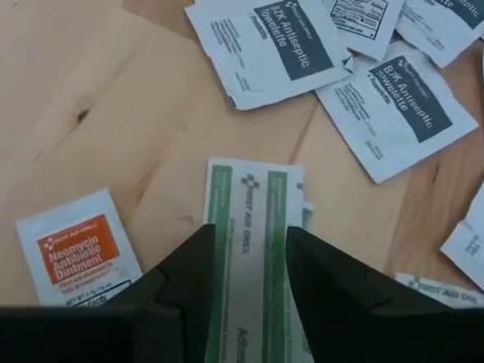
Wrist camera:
**Which of the green-striped strip or the orange ointment packet at (78, 251) would come nearer the other if slid rightward in the camera's view?**
The orange ointment packet

**Which edge of the orange ointment packet at (78, 251), right or left as the camera sees it, should a person grab to hold it at the end nearest the gripper?**
Right

